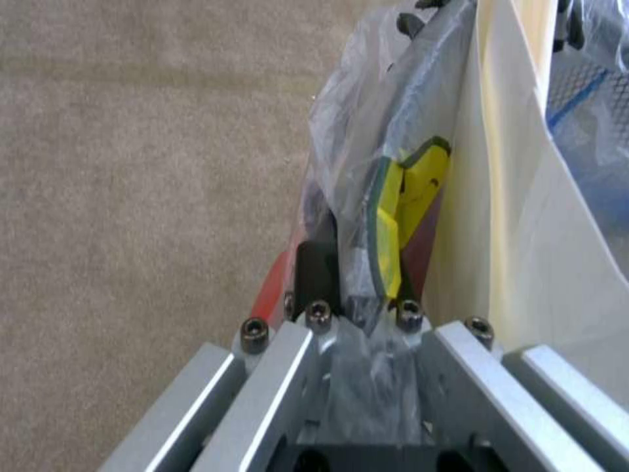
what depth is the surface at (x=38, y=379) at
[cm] 35.9 centimeters
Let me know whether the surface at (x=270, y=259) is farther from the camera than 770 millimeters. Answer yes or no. no
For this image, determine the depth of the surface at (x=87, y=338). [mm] 389 millimeters
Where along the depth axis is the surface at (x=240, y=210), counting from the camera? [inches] 20.9 inches
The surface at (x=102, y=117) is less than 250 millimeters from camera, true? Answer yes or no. no
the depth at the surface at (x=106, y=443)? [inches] 13.9 inches
